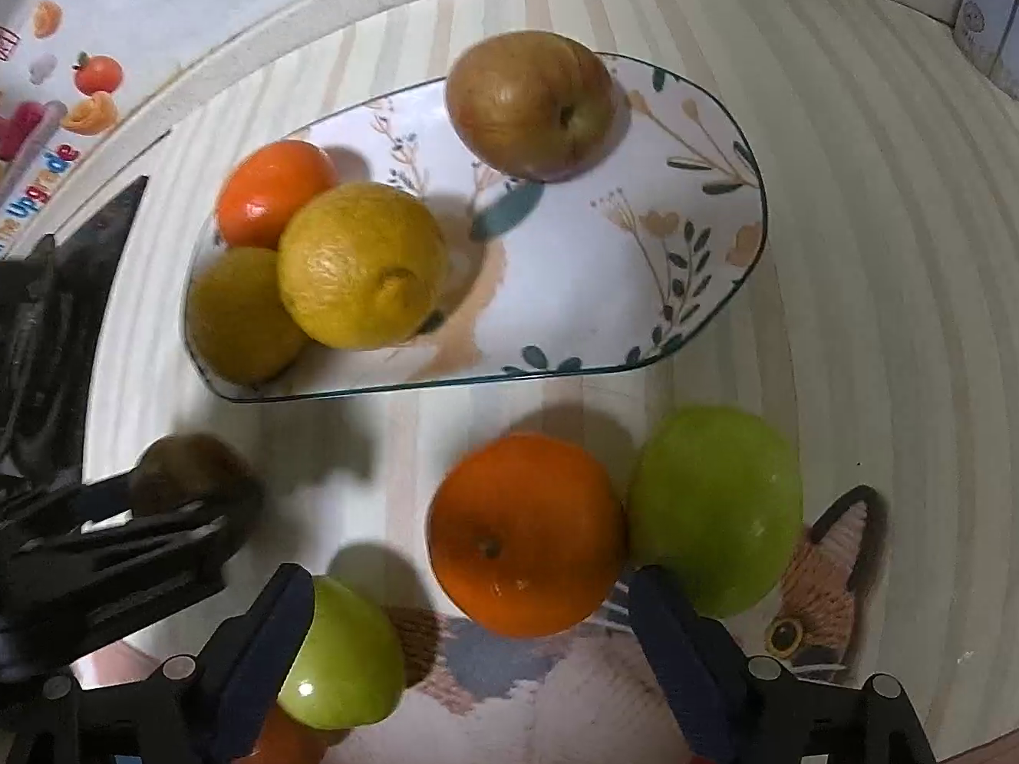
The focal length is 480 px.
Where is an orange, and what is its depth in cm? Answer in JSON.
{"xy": [525, 526], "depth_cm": 12.4}
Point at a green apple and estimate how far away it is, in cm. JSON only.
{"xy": [713, 509], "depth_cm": 10.6}
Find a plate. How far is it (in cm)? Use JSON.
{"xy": [602, 270], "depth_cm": 16.4}
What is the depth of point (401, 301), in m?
0.15
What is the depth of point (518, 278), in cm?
17.5
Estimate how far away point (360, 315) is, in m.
0.14
